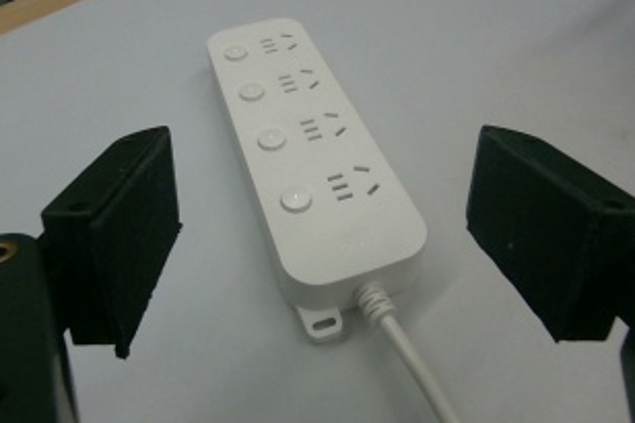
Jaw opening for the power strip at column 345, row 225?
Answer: 66 millimetres
